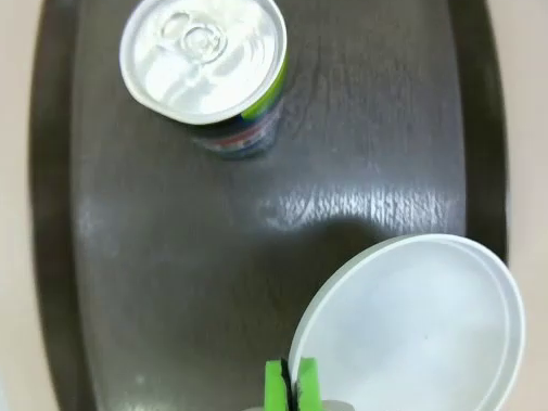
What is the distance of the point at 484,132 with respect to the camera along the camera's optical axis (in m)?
0.215

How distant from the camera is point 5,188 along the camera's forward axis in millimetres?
228

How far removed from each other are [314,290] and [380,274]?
0.305 ft

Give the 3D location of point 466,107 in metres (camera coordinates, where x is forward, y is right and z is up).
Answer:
(0.222, 0.120, 0.063)

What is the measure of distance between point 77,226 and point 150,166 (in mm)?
62

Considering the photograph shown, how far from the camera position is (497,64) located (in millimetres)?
205

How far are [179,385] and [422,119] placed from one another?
22.7 cm

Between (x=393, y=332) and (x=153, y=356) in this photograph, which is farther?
(x=153, y=356)

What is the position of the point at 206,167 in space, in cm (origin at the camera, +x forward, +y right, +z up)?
(22.6, -3.9, 2.2)

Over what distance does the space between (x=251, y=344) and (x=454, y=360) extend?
0.127m

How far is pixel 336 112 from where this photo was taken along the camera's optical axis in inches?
8.79

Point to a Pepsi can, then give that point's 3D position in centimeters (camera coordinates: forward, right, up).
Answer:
(203, 60), at (11.9, -2.2, 4.7)

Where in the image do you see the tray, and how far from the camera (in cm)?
(166, 280), 22.9 cm

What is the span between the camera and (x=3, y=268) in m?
0.231

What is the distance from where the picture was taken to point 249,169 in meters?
0.225

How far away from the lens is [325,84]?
0.222 meters

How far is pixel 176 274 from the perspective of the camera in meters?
0.229

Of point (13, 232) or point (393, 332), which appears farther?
point (13, 232)
